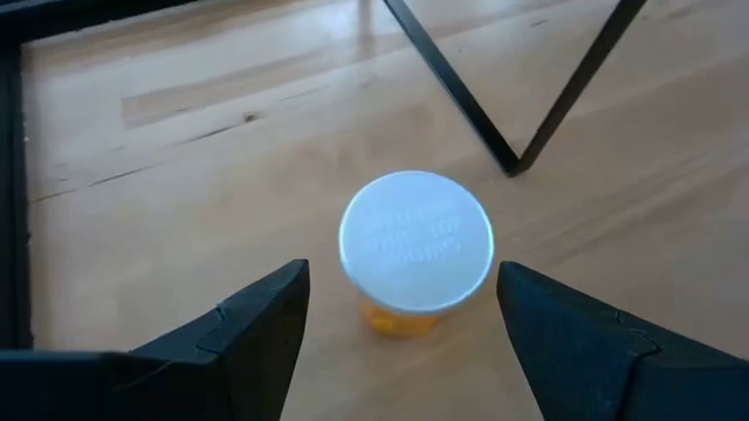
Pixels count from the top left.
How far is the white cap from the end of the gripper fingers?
I estimate 0.5in.
